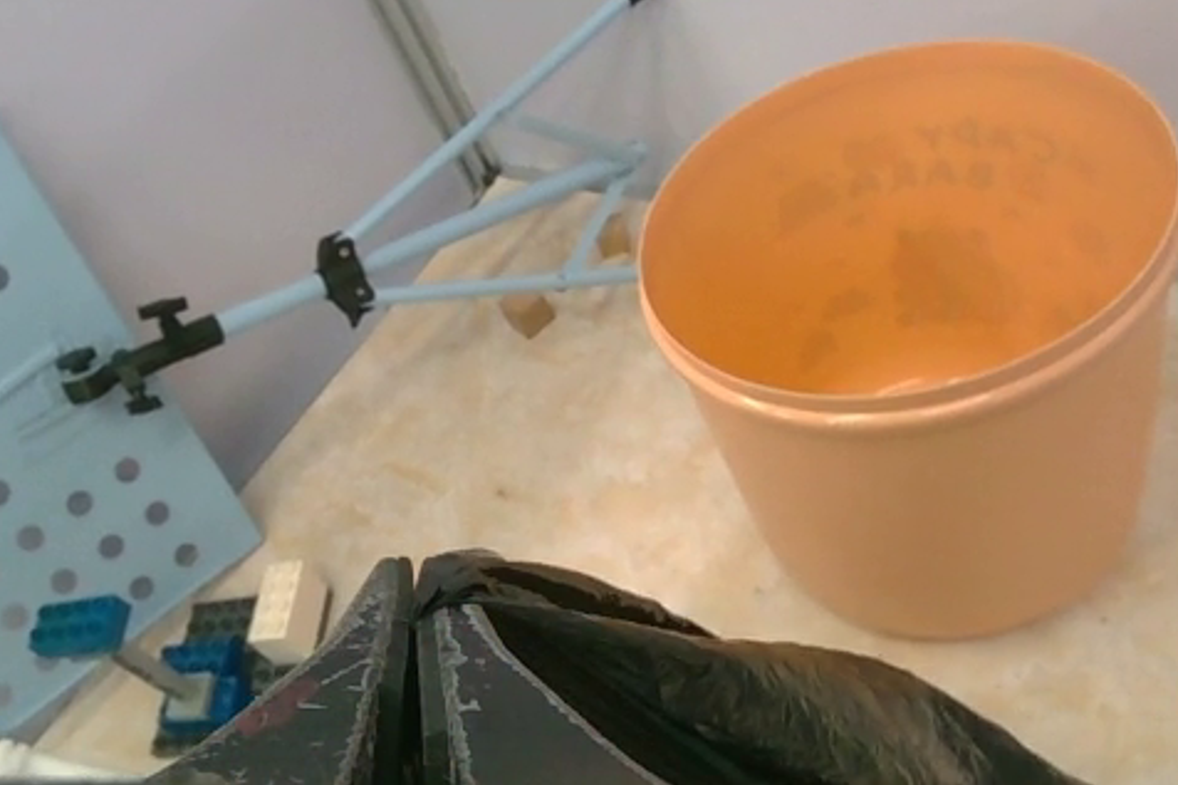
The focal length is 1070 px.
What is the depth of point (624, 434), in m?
0.80
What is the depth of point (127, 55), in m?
0.82
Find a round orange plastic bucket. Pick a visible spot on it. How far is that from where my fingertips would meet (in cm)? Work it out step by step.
Where the fingertips would meet: at (414, 574), depth ≈ 14.9 cm
Round orange plastic bucket: at (911, 238), depth ≈ 63.7 cm
Forward = object depth - fingertip depth = 63.7 - 14.9 = 48.8 cm
Right of the fingertips ≈ 28.4 cm
Down from the fingertips ≈ -13.2 cm
Straight-line distance = sqrt(forward^2 + right^2 + down^2) = sqrt(48.8^2 + 28.4^2 + (-13.2)^2) = 58.0 cm
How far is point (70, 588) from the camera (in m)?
0.81
